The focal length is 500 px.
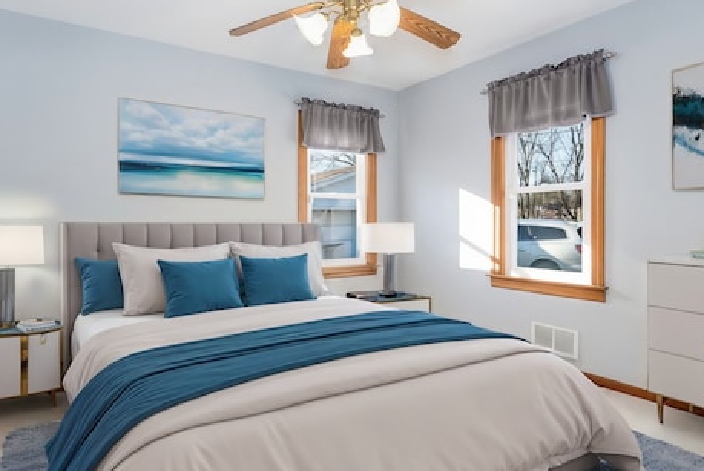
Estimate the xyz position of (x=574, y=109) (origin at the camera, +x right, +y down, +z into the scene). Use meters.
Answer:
(1.60, -0.91, 3.61)

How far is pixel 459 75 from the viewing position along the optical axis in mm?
4597

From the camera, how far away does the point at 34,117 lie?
342cm

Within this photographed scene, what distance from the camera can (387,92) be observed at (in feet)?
17.1

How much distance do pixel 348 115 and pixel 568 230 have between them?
7.31 ft

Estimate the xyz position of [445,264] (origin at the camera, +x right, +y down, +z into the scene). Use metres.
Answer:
(0.89, 0.28, 4.81)

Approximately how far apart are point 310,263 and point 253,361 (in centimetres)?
201

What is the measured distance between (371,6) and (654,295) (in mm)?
2264

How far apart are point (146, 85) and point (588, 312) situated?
12.2 feet

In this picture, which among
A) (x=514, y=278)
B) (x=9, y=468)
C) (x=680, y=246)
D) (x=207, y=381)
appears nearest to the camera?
(x=207, y=381)

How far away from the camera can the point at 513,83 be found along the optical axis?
158 inches

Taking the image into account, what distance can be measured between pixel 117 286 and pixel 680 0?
3.99m

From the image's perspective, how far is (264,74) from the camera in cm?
440

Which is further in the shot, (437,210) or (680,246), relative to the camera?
(437,210)

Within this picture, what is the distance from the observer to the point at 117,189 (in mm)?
3733

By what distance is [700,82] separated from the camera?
2.99m

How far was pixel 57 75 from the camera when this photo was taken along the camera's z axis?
3.50 meters

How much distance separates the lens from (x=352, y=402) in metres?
1.71

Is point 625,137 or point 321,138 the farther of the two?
point 321,138

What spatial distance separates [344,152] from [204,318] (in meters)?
2.62

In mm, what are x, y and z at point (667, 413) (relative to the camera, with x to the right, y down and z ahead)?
(1929, 1084, 3110)

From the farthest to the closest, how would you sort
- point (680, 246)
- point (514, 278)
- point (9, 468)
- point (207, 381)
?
point (514, 278) > point (680, 246) > point (9, 468) > point (207, 381)

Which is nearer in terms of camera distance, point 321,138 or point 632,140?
point 632,140
